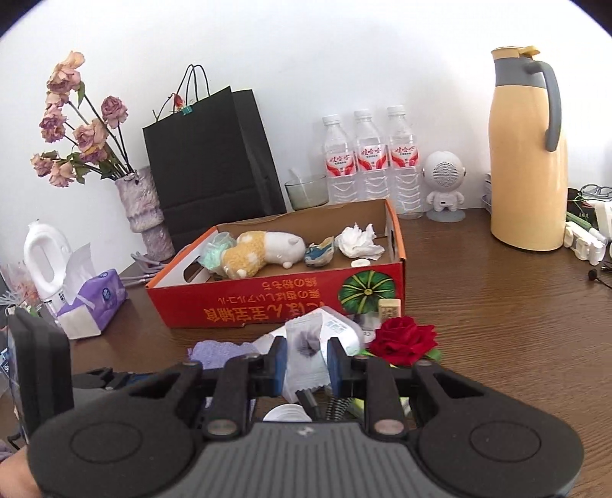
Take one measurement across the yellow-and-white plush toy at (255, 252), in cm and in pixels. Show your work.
Physical span ≈ 13.2 cm
Edges: (221, 260), (303, 242)
Span in the image = √((303 − 221)² + (260 − 242)²) = 84 px
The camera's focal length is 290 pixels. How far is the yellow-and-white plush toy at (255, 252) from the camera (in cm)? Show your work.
Depth = focal length × physical span ÷ span in the image = 290 × 13.2 ÷ 84 = 45.6 cm
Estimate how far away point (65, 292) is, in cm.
36.1
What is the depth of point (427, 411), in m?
0.067
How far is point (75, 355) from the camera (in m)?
0.359
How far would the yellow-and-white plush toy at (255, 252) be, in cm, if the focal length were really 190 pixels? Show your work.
Depth = focal length × physical span ÷ span in the image = 190 × 13.2 ÷ 84 = 29.9 cm
